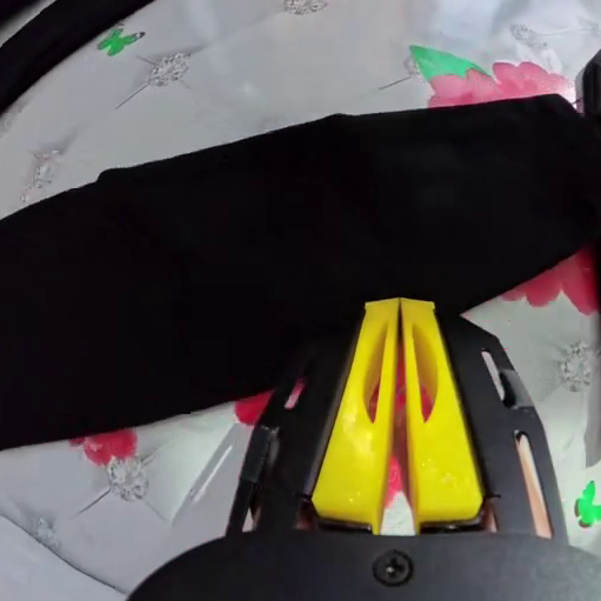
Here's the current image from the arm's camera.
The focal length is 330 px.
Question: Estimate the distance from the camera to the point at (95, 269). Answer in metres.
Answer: 0.196

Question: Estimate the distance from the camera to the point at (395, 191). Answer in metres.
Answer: 0.173

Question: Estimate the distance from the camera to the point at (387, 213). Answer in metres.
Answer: 0.174

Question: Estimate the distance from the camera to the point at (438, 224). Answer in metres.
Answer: 0.170

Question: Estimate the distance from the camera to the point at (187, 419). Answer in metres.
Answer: 0.188

